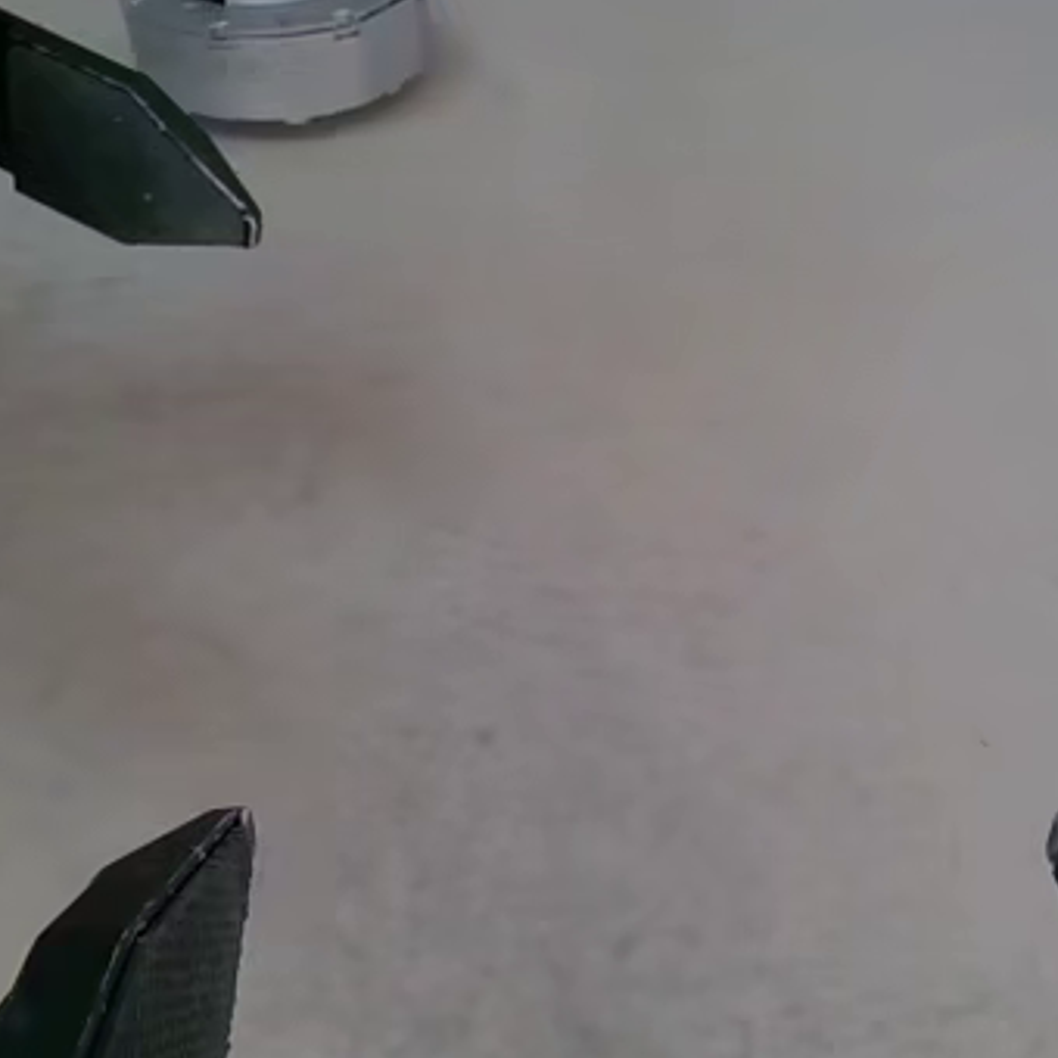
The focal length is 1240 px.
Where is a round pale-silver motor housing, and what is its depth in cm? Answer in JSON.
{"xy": [256, 20], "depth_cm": 35.1}
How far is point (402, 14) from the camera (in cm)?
36.3
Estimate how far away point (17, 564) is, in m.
0.240
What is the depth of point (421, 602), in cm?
23.2
